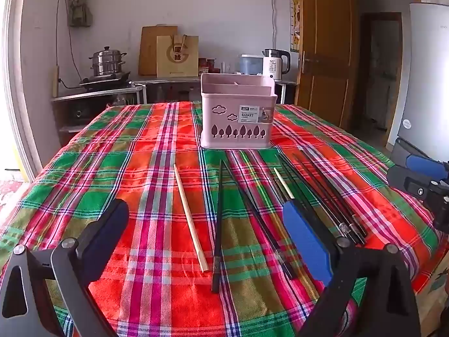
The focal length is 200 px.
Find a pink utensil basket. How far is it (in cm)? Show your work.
Location: (238, 105)
Endpoints: (202, 110), (273, 112)
Size in the image = sqrt((273 - 202)^2 + (112 - 110)^2) = 71 px
Real size: about 13.8 cm
Depth = focal length * real size / size in the image = 200 * 13.8 / 71 = 38.9 cm
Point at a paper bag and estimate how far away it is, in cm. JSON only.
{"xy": [177, 52], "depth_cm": 133.3}
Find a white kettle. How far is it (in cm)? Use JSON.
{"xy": [272, 61], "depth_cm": 126.9}
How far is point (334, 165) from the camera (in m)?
0.330
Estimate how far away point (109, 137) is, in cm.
43.0
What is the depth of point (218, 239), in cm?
19.7
